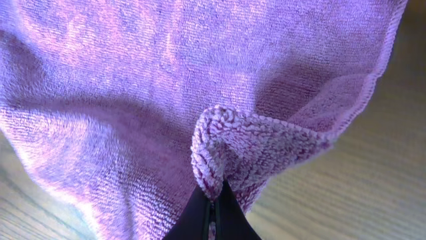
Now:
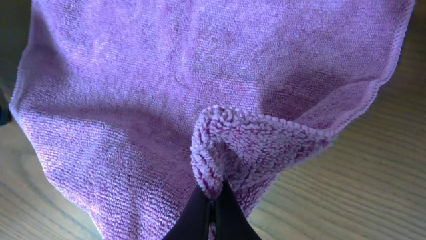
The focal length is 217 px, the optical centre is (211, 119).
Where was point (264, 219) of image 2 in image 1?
[252, 219]
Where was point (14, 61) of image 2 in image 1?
out of view
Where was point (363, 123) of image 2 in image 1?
[355, 125]
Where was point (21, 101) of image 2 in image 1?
out of view
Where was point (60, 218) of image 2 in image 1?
[43, 217]
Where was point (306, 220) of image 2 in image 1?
[293, 221]
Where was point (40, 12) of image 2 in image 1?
out of view
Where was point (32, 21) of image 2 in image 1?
out of view
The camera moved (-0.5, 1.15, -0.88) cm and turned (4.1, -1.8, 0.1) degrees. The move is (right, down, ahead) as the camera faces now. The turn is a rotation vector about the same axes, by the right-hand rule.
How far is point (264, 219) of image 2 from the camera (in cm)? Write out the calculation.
Same point in image 1: (252, 219)
Lens distortion: small
With the camera's turn undone = (252, 219) rotated by (-4.1, 1.8, -0.1) degrees = (261, 239)
Parallax in y = 239 − 219 = 20 px
Pixels from centre = 239 − 119 = 120 px
Depth = (focal length × move down − pixels from centre × move ahead) / parallax = (217 × 1.15 − 120 × (-0.88)) / 20 = (249.55 − (-105.6)) / 20 = 355.15 / 20 = 17.8 cm
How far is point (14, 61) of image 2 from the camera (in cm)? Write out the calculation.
Same point in image 1: out of view, so can't triangulate
Depth by eye ≈ 21.4 cm
